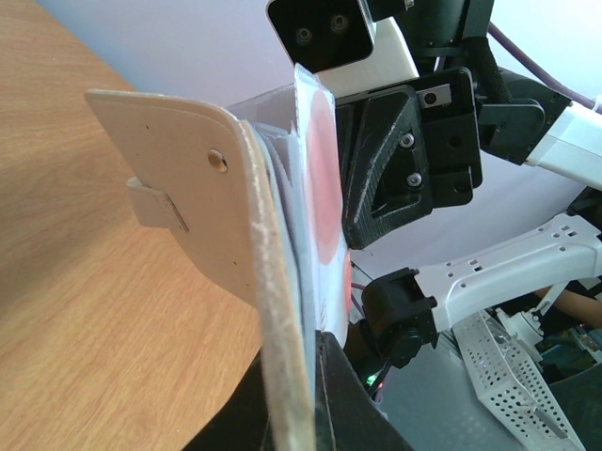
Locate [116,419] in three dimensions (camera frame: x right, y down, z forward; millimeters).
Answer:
(-128, 138, 256)

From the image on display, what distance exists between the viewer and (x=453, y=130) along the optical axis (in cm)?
18.8

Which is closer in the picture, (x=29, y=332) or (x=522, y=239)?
(x=29, y=332)

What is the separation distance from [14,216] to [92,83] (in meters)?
0.32

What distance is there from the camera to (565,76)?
21.12 inches

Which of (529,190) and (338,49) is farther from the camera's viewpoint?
(529,190)

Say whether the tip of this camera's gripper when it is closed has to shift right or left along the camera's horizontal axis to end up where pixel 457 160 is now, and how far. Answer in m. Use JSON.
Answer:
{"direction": "right", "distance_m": 0.083}

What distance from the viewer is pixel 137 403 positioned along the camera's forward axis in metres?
0.27

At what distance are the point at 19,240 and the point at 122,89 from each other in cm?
38.8

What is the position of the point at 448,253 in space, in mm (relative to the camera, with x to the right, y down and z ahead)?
(301, 61, 736)

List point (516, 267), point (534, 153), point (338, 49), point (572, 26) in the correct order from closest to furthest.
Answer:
point (338, 49) < point (534, 153) < point (516, 267) < point (572, 26)

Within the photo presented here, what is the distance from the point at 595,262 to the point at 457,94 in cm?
31.3

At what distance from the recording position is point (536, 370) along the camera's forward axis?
865 mm

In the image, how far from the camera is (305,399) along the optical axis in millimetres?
65

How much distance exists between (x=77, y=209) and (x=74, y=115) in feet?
0.57

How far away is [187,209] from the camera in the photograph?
141 mm

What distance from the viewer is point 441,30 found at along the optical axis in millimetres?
227

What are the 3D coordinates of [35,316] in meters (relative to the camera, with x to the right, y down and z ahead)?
(-0.191, 0.068, 0.265)

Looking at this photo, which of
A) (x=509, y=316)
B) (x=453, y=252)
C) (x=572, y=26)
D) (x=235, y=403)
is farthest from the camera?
(x=509, y=316)

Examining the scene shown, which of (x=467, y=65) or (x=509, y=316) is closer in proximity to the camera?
(x=467, y=65)

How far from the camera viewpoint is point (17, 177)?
339mm

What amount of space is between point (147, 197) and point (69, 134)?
1.178 ft

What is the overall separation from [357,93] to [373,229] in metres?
0.09

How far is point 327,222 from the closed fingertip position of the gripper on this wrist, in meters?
0.04

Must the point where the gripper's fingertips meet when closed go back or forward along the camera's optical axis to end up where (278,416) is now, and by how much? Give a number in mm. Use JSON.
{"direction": "back", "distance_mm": 33}

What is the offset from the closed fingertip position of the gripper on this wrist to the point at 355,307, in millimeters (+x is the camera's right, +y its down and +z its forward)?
(95, 109, 522)

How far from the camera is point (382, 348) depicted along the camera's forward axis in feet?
1.36
